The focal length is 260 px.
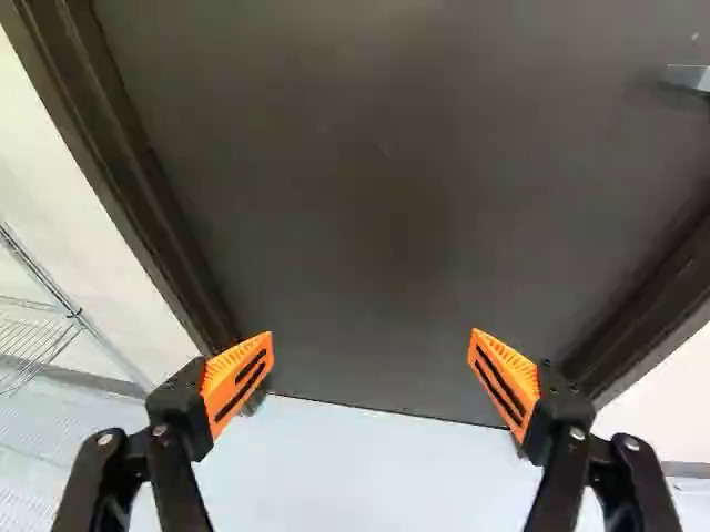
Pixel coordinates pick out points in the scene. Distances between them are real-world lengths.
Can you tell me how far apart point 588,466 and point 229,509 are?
1016 mm

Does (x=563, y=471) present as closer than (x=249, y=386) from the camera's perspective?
Yes

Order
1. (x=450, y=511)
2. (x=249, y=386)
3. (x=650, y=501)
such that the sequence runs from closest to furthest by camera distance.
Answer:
(x=650, y=501), (x=249, y=386), (x=450, y=511)

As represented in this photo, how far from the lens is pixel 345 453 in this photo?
86.7 cm

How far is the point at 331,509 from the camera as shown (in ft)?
2.491

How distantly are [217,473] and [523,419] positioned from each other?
3.414 feet

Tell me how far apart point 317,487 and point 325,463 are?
0.207 ft

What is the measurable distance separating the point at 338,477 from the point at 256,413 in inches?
14.46

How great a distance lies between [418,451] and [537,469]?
37.4 centimetres

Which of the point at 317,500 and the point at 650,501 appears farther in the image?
the point at 317,500

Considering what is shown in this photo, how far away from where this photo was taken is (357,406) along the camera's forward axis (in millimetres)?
976

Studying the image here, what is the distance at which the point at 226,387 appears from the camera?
5.31 inches

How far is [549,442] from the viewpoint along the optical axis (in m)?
0.108

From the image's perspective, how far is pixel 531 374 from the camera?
13.3 cm

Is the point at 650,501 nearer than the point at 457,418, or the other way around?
the point at 650,501

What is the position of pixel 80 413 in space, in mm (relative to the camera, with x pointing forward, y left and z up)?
(947, 1052, -506)

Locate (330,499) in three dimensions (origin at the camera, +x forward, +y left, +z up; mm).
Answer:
(776, 103, -656)

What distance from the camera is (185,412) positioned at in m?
0.108

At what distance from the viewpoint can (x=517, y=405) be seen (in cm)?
12.8

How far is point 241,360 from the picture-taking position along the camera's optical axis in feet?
0.484

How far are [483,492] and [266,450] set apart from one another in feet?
2.263

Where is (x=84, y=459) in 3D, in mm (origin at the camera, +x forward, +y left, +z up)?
(91, 101, -66)

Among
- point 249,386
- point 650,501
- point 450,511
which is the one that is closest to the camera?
point 650,501
